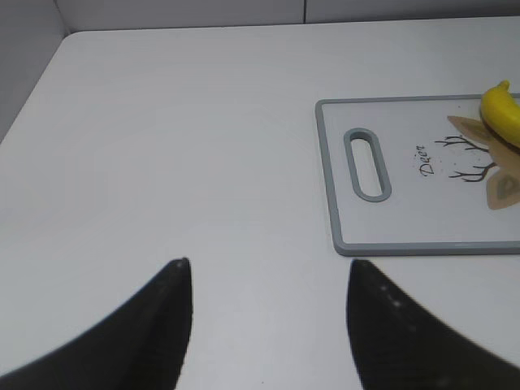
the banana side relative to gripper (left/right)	right
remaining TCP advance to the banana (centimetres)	35.6
